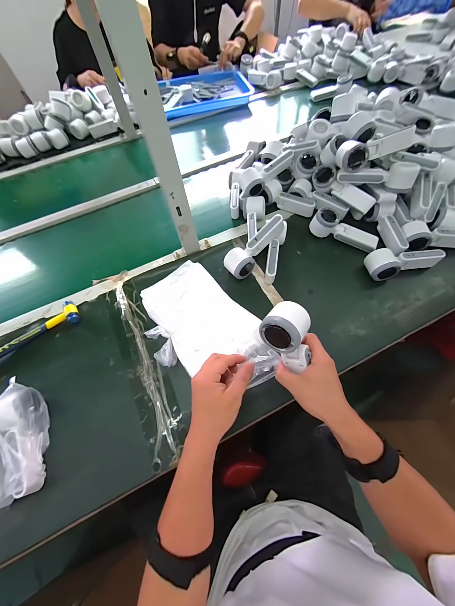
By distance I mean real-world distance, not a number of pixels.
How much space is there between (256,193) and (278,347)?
1.562 ft

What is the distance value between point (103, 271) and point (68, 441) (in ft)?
1.33

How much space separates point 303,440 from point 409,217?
1.966ft

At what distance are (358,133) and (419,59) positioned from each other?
87.1cm

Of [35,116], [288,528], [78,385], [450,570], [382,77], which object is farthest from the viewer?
[382,77]

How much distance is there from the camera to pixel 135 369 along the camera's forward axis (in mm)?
476

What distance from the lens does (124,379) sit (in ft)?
1.54

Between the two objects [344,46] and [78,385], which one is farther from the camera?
[344,46]

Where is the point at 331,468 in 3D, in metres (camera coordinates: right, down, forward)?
(0.221, 0.352, 0.491)

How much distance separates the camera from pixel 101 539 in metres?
0.74

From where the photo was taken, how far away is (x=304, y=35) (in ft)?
3.52

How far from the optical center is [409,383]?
3.559 ft

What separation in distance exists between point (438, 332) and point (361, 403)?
49.3cm

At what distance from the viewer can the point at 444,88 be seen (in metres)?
0.92

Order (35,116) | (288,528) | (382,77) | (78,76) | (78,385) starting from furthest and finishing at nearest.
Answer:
(78,76)
(382,77)
(35,116)
(78,385)
(288,528)

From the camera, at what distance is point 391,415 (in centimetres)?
111.7

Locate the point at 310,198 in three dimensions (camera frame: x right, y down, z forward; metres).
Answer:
(0.227, -0.288, 0.633)

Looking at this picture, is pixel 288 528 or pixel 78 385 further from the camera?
pixel 78 385

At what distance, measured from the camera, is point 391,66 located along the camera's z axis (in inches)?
37.50

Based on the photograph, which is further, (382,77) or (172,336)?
(382,77)

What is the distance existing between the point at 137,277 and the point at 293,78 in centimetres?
119.0

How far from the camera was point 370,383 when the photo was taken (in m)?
1.18

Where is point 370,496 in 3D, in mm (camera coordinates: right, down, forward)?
(203, 275, 327)
